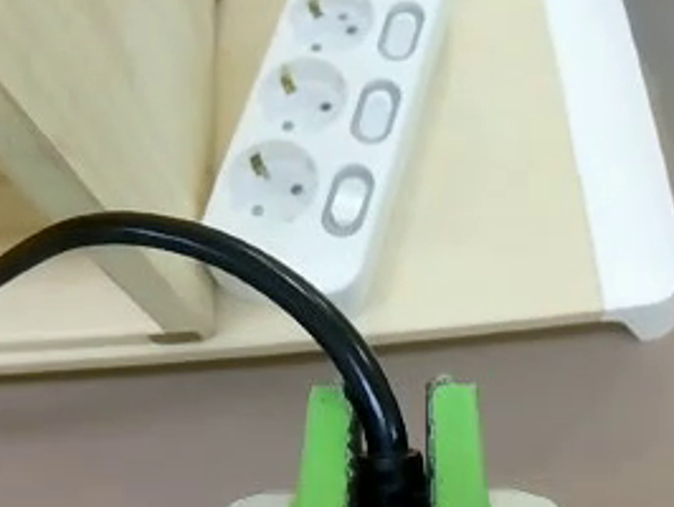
quick q: the power strip at pixel column 330, row 115 under 16 cm from the cam? -> No.
quick q: pixel column 138, row 305 under 17 cm from the cam? -> No.
quick q: pixel column 257, row 140 under 20 cm from the cam? -> No.
quick q: pixel column 538, row 64 under 90 cm from the cam? -> Yes.
quick q: pixel column 57, row 427 under 24 cm from the cam? -> No.
